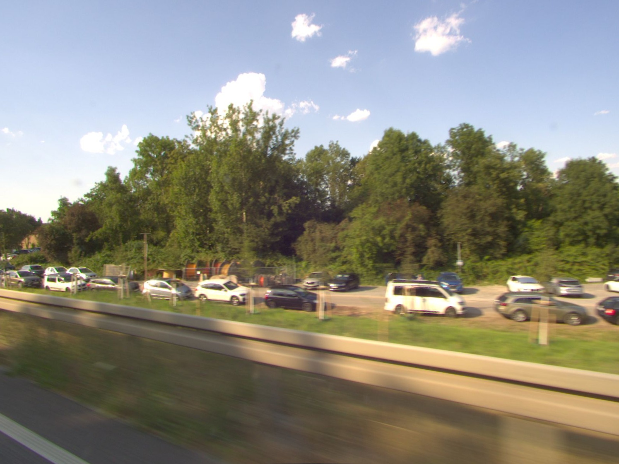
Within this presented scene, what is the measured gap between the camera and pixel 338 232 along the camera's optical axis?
4406 cm

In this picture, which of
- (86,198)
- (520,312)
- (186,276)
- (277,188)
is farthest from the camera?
(86,198)

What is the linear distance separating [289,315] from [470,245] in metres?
26.5

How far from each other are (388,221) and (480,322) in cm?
1906

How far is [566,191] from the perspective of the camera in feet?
138

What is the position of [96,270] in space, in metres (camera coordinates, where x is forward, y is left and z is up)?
(46.76, 26.24, -4.60)

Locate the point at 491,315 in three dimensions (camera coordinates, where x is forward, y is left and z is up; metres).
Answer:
(23.72, -11.43, -5.04)

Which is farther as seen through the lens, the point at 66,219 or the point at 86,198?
the point at 86,198

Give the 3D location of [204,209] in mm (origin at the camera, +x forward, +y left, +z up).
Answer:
(48856, 13467, 2773)

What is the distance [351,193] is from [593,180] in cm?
3012

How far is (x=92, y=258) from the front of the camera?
50.9 meters

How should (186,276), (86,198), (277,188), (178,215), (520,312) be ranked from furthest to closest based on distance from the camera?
(86,198), (178,215), (277,188), (186,276), (520,312)

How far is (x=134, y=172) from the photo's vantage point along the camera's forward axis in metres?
68.3

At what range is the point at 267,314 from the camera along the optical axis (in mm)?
21497

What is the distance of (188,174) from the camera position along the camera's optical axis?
158ft

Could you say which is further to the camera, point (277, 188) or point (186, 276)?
point (277, 188)

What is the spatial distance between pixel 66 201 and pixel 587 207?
234 feet

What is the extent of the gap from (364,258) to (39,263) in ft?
171

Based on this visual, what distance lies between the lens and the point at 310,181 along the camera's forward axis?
62277 mm

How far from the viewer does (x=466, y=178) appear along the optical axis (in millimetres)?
48669

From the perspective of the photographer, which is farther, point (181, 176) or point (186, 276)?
point (181, 176)

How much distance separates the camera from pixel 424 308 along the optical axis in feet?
76.1

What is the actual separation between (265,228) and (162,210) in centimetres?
2048
